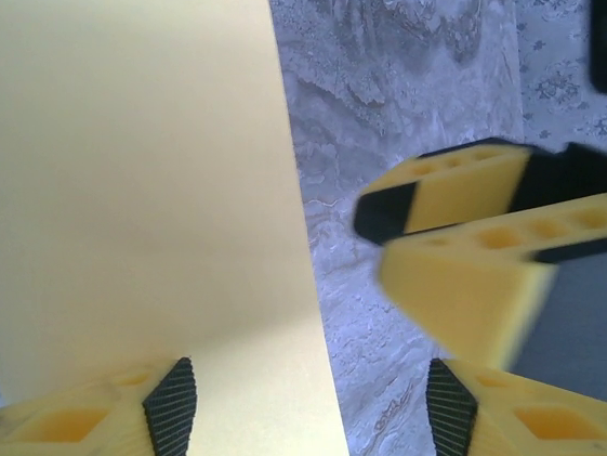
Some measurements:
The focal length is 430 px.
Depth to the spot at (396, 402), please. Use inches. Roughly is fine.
The spot at (396, 402) appears at a camera distance of 11 in.

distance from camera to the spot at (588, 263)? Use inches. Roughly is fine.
The distance from the camera to the spot at (588, 263) is 4 in.

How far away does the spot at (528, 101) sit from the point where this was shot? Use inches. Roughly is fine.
The distance between the camera and the spot at (528, 101) comes out to 22 in.

